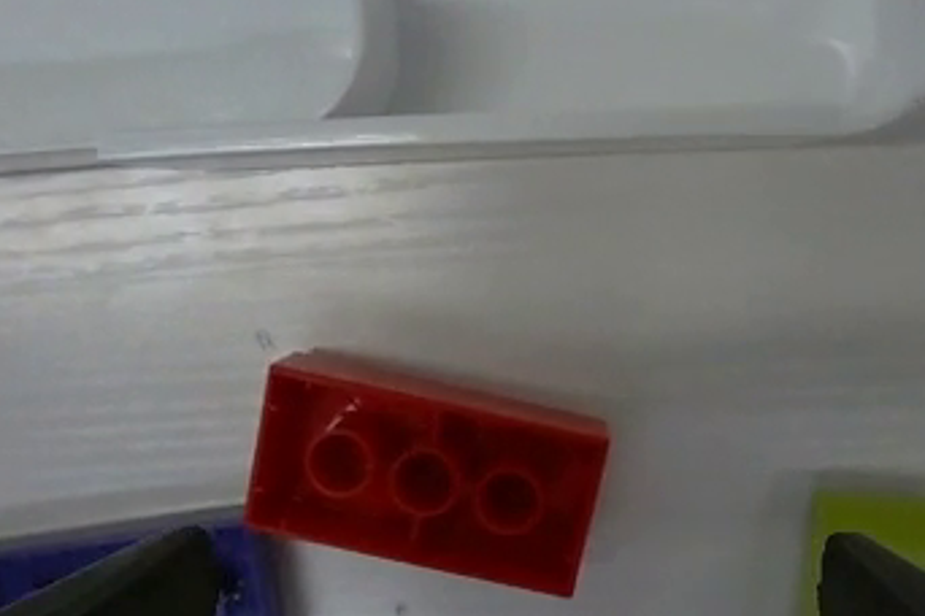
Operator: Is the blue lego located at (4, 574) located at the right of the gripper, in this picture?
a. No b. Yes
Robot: a
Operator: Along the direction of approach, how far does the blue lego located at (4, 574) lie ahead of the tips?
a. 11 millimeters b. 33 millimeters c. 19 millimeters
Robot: b
